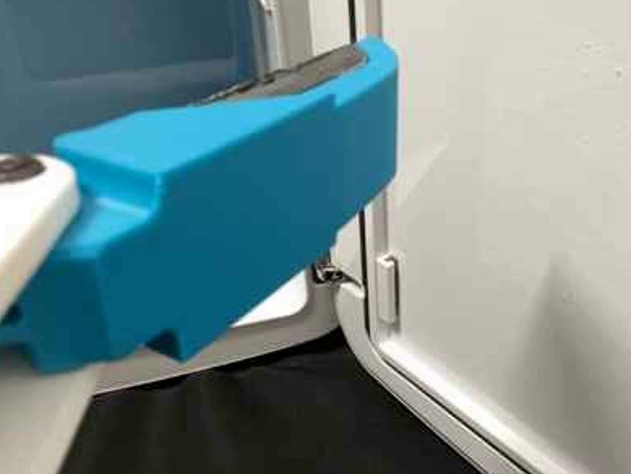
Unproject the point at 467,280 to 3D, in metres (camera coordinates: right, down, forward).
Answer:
(0.060, 0.017, 0.277)

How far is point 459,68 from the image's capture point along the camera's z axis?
236mm

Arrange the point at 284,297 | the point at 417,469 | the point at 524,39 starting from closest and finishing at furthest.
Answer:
the point at 524,39
the point at 417,469
the point at 284,297

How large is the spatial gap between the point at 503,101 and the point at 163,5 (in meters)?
0.34

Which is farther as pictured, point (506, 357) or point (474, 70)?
point (506, 357)

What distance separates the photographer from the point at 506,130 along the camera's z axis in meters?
0.23

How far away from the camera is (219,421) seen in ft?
1.19

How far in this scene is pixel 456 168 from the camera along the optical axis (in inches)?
10.12

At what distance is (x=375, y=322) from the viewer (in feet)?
1.11

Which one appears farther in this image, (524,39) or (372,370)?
(372,370)

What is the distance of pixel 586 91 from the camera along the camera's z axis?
199mm

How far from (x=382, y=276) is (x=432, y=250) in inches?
1.38

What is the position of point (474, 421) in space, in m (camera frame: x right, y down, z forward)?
(0.068, 0.078, 0.302)

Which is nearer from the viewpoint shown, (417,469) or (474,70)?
(474,70)

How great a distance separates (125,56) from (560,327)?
14.79 inches

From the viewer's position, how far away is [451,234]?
0.28 m

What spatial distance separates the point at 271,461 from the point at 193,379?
0.232 ft

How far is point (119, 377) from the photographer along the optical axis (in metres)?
0.38

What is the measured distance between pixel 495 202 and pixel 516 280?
1.19 inches

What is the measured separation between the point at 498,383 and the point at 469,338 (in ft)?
0.07

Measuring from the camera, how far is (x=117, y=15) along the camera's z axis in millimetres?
489

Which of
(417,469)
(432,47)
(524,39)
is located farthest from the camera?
(417,469)

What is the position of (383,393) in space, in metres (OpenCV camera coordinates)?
(0.035, 0.080, 0.365)
